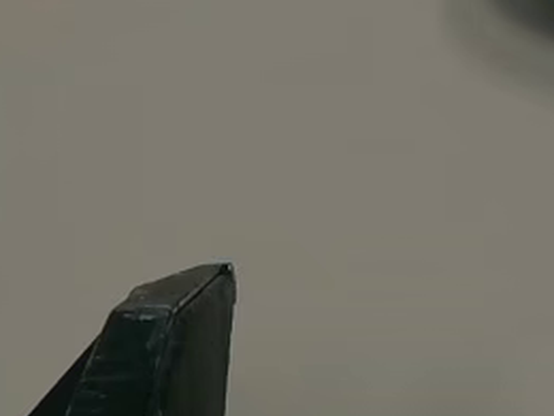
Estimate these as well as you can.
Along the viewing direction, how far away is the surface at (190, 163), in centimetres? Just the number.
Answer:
31.6
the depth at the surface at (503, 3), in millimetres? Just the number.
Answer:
353
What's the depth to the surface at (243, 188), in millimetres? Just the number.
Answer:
293
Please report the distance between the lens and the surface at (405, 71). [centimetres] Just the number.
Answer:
32.9
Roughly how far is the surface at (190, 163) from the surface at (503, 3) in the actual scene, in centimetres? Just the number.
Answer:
15.1
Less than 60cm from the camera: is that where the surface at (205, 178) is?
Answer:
Yep
